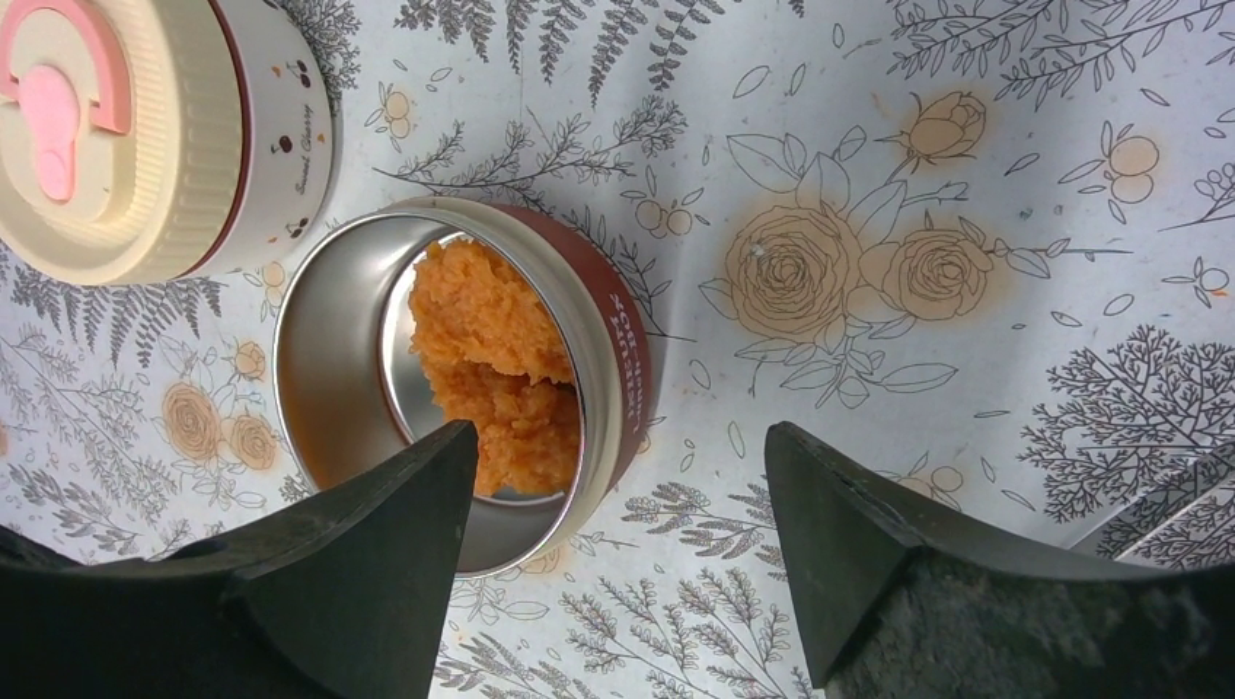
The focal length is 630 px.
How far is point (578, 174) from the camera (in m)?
0.209
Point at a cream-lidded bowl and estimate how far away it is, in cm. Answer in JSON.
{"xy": [353, 396], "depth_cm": 22.5}
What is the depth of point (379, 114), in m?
0.232
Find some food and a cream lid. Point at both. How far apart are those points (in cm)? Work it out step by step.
Food: pixel (487, 341), depth: about 18.6 cm
Cream lid: pixel (121, 117), depth: about 19.2 cm
Offset in the image plane: about 13.4 cm
Depth offset = 19.2 - 18.6 = 0.6 cm
Straight-line distance = sqrt(offset in the image plane^2 + depth offset^2) = sqrt(13.4^2 + 0.6^2) = 13.4 cm
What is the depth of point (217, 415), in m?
0.295
